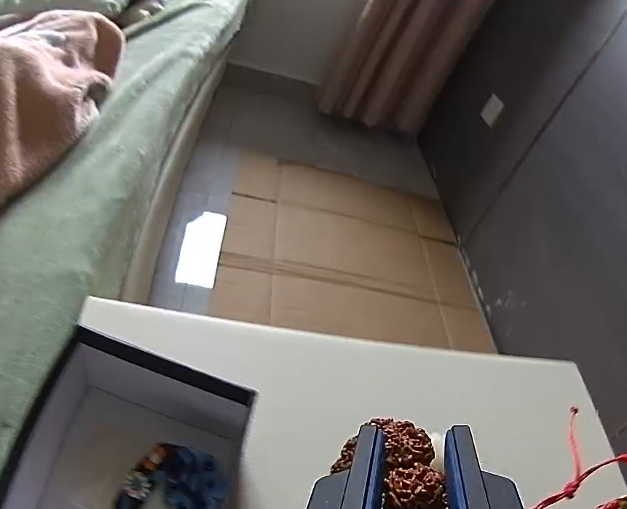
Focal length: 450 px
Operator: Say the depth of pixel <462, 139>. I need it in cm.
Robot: 141.9 cm
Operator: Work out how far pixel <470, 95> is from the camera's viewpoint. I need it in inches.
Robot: 55.9 in
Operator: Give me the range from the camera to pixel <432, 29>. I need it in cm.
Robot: 139.2 cm
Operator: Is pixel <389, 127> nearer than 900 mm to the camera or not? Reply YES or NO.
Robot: NO
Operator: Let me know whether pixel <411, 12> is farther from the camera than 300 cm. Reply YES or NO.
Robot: NO
